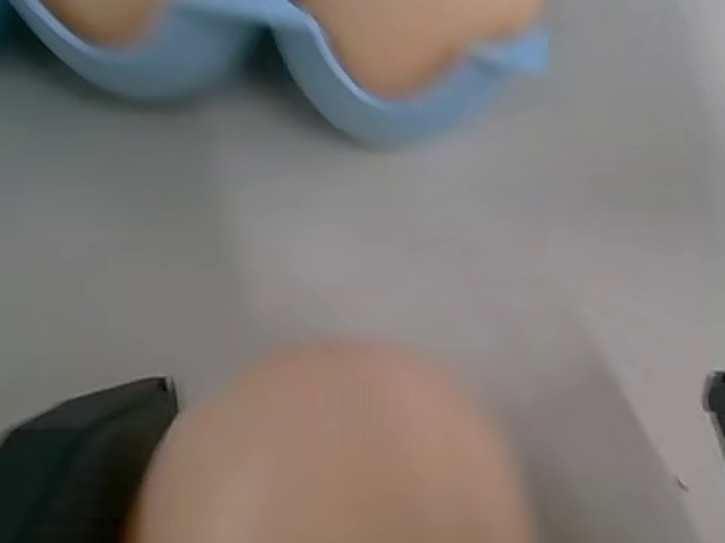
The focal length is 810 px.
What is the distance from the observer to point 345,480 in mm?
75

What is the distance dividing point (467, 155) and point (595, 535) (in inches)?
2.85

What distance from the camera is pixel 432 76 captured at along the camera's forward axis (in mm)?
136

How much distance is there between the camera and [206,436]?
80 millimetres

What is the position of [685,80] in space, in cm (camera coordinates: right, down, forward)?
(6.7, -4.0, 16.9)

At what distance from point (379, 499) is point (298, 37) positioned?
0.08m

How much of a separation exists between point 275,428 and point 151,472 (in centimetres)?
1.3

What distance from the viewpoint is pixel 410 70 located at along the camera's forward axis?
135mm

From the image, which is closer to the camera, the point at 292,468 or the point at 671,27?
the point at 292,468

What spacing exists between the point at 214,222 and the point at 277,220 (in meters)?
0.01

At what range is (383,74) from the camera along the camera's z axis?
0.443ft

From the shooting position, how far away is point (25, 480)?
0.219 feet

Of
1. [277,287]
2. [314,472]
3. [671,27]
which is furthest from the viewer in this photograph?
[671,27]

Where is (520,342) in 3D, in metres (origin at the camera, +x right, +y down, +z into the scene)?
(0.024, 0.011, 0.123)

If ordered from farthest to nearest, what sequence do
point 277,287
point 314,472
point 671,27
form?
point 671,27 → point 277,287 → point 314,472

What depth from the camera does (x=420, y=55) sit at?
0.440 feet

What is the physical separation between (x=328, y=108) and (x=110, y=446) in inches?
3.17

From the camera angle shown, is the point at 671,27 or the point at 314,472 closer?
the point at 314,472

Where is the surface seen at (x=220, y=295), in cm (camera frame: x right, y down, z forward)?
(-2.2, 0.4, 12.7)

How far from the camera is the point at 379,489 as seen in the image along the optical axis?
75mm

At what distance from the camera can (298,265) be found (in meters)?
0.13
